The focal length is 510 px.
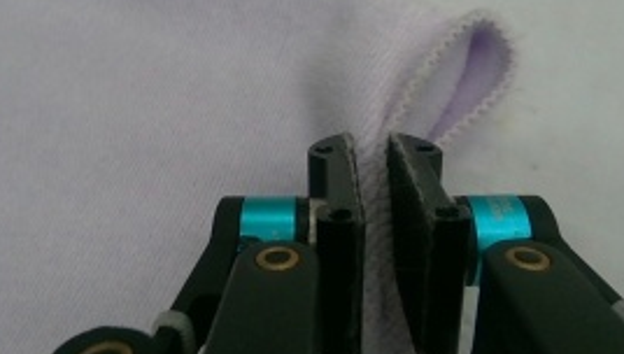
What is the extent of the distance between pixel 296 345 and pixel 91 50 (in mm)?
125

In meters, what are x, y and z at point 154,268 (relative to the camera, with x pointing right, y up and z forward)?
(-0.036, -0.021, 0.118)

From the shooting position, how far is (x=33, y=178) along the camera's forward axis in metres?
0.132

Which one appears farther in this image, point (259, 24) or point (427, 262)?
point (259, 24)

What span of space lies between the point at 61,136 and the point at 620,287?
140mm

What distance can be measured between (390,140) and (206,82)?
62 mm

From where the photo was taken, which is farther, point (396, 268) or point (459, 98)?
point (459, 98)

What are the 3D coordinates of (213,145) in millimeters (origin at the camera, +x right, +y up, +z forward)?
(-24, 8, 125)

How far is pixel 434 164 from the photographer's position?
0.092 m

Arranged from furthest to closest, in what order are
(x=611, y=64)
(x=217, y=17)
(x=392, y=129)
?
1. (x=217, y=17)
2. (x=611, y=64)
3. (x=392, y=129)

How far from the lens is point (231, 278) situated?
66 millimetres

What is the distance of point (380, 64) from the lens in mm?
112

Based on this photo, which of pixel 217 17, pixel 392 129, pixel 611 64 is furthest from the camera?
pixel 217 17

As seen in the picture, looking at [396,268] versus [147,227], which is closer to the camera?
[396,268]

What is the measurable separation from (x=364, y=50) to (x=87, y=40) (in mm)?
86

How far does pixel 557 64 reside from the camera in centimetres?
12.7

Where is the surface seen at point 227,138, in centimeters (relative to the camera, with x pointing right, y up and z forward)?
(-2.0, 0.9, 12.1)

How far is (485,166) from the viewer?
4.65 inches

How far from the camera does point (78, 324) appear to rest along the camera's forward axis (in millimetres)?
115

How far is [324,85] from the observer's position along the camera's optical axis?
0.118 meters

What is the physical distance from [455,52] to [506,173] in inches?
1.20

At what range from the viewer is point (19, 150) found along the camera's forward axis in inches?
5.38
